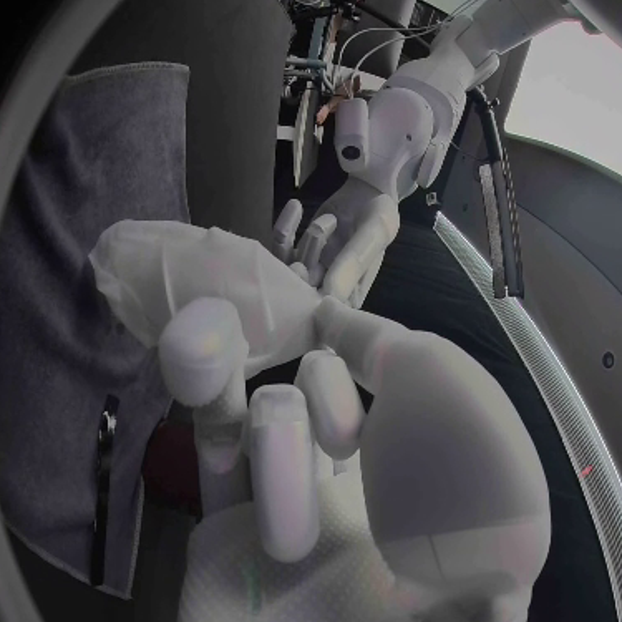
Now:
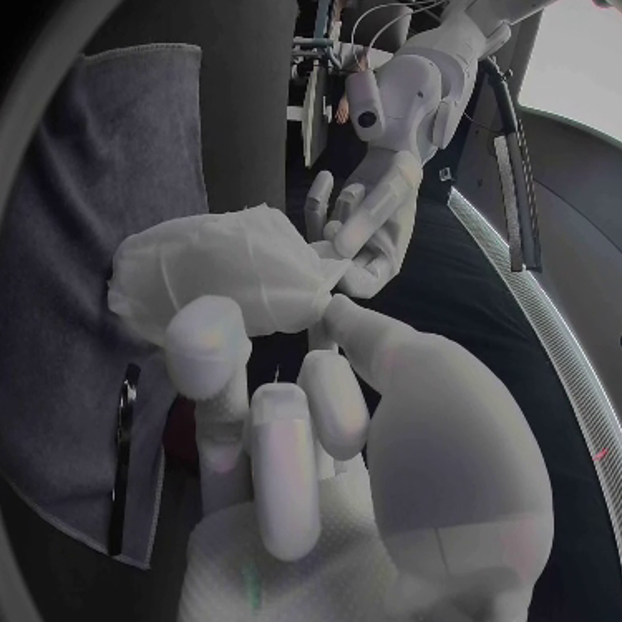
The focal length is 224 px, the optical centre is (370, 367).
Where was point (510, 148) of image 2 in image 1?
[494, 176]
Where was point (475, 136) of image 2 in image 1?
[461, 163]
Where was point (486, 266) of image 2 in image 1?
[470, 289]
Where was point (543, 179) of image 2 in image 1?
[527, 205]
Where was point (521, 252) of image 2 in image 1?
[504, 279]
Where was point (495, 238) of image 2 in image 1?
[478, 261]
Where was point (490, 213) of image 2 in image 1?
[474, 237]
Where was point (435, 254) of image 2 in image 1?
[420, 278]
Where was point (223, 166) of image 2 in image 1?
[209, 189]
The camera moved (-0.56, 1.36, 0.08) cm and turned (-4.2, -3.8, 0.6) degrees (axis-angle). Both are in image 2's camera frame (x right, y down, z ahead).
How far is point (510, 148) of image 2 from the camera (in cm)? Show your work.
Same point in image 1: (494, 176)
Lens distortion: too large to triangulate
Depth ≈ 48.5 cm
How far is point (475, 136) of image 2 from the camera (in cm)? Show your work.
Same point in image 1: (461, 163)
Lens distortion: too large to triangulate
Depth ≈ 187.3 cm
